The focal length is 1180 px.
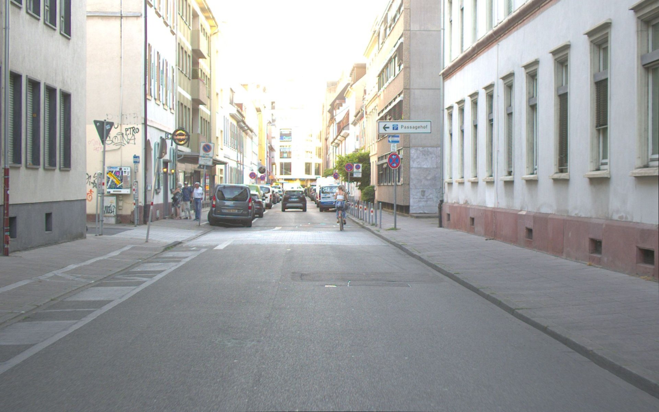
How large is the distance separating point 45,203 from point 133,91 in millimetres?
18638

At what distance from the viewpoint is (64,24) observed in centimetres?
2941

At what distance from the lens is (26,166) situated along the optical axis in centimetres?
2535

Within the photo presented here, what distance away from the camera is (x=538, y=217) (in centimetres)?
2767

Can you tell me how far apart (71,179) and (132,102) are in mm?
15609

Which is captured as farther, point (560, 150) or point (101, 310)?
point (560, 150)

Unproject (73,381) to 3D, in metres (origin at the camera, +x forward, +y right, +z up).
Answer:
(9.53, -2.05, -1.45)

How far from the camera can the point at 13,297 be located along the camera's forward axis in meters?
17.3

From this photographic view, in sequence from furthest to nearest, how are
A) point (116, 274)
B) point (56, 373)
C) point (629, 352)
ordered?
point (116, 274)
point (629, 352)
point (56, 373)

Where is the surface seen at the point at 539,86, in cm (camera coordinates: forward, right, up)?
(2803, 506, 272)

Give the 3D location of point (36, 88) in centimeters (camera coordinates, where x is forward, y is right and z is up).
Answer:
(2625, -649, 251)

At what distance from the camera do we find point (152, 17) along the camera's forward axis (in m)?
45.4

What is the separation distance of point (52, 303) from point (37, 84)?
10.8 meters

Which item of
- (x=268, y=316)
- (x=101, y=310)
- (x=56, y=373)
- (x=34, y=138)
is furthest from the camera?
(x=34, y=138)

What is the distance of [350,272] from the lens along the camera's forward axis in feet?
72.9

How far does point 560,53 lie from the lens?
25.2m

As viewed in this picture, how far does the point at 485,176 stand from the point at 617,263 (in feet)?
55.0

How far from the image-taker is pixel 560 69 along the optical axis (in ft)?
83.3

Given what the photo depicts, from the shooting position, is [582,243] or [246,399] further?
[582,243]

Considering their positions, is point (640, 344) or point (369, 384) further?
point (640, 344)

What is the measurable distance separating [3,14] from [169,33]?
2726cm

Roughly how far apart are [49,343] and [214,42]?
57376 mm

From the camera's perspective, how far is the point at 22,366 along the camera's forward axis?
34.2ft
